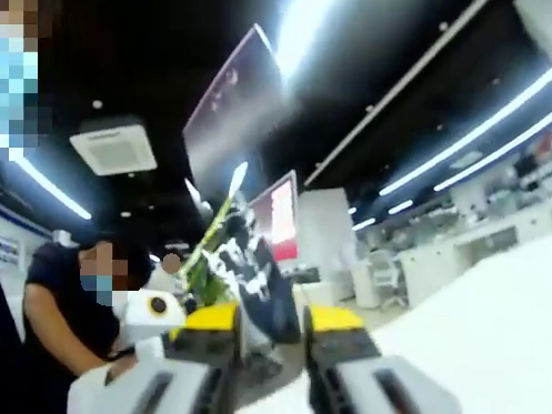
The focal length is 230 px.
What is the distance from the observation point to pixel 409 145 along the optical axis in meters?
3.707

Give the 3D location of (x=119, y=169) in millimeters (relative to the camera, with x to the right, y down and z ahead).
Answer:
(-2053, -494, 2528)

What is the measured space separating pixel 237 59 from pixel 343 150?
3.457m

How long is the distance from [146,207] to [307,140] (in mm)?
3218

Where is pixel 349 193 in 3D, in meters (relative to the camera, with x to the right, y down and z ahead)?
(1.646, -0.299, 5.052)

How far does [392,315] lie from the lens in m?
2.417

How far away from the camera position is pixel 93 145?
6.426 feet

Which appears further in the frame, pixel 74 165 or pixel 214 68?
pixel 74 165

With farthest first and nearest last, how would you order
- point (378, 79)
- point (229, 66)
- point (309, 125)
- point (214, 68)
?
point (309, 125) → point (378, 79) → point (214, 68) → point (229, 66)

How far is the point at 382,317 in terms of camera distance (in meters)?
2.490

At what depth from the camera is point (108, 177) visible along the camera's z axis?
2824 mm

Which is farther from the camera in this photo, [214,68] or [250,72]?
[214,68]

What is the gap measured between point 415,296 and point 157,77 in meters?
3.525

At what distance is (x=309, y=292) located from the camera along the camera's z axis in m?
1.842

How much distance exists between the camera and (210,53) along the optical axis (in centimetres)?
158.7

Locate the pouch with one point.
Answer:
[251, 275]

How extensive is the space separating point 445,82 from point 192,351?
3.529 meters

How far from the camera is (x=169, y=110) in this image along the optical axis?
205.5 centimetres
